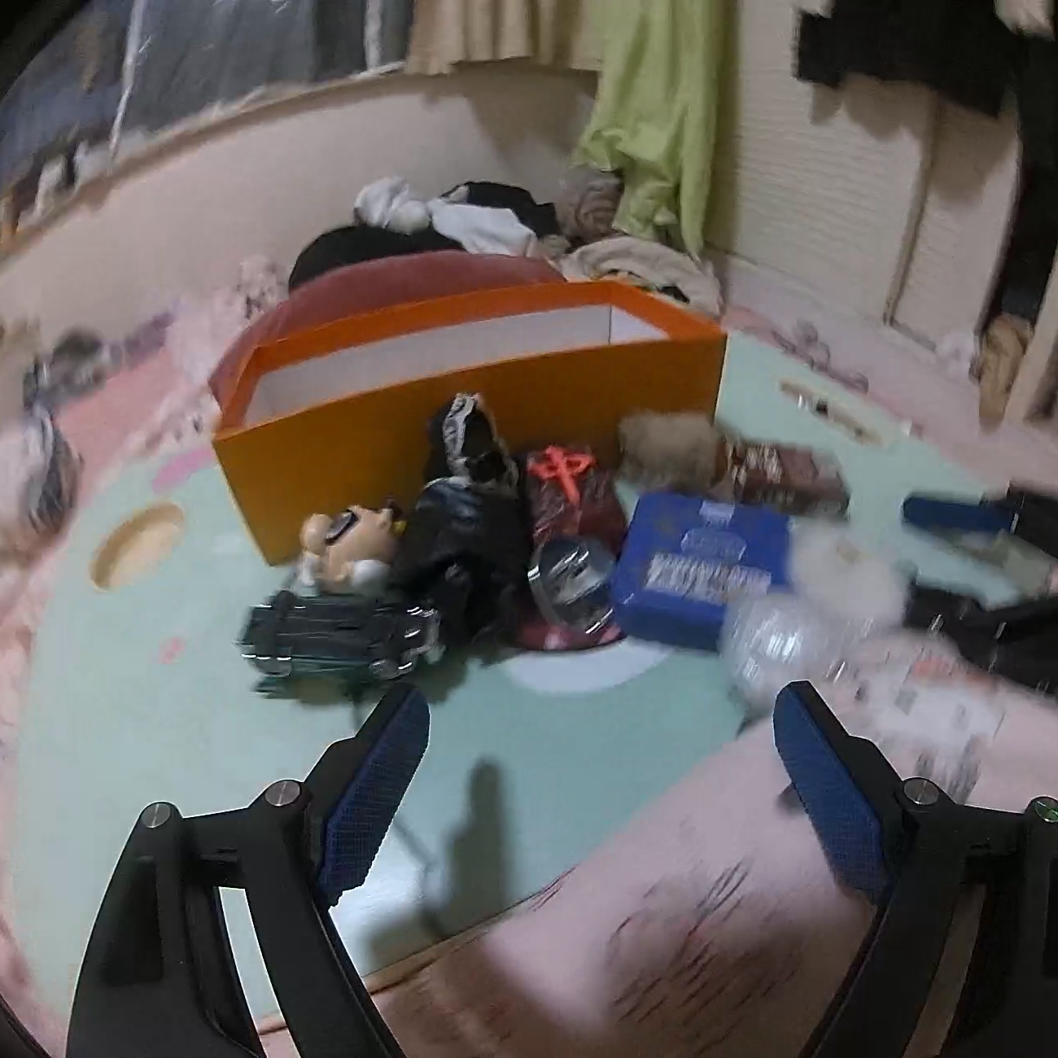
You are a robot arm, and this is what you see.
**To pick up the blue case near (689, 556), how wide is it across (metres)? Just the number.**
0.060

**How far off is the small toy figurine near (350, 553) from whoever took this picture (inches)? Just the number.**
6.7

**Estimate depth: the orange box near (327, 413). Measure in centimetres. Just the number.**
17.1

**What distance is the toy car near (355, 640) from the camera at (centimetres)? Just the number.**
15.3

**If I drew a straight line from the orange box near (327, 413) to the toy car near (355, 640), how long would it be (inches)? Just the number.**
3.6

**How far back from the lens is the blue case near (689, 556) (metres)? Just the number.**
0.185

